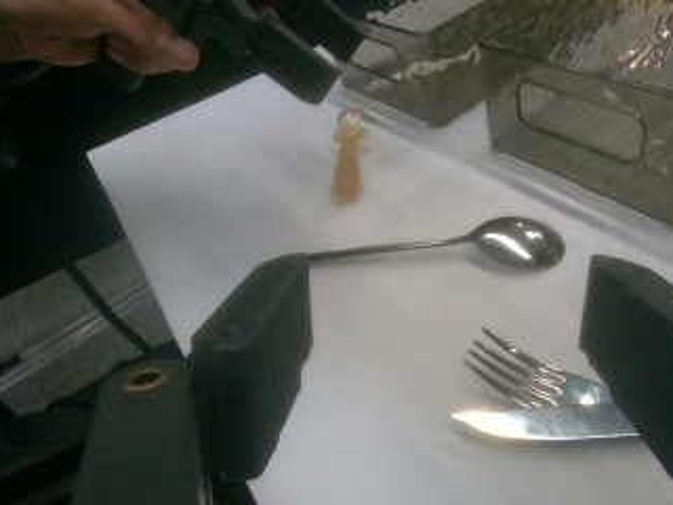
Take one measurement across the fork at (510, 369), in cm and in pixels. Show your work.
True size: about 5.3 cm
Edges: (469, 350), (579, 403)
Size in the image = sqrt((579 - 469)^2 + (403 - 350)^2) = 122 px
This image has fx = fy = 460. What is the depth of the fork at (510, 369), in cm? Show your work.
Distance from the camera = focal length * true size / size in the image = 460 * 5.3 / 122 = 20.0 cm
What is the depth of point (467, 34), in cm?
33.8
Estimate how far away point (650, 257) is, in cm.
23.9
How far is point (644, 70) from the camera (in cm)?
36.7
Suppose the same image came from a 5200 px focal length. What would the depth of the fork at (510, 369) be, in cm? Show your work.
Distance from the camera = focal length * true size / size in the image = 5200 * 5.3 / 122 = 225.9 cm
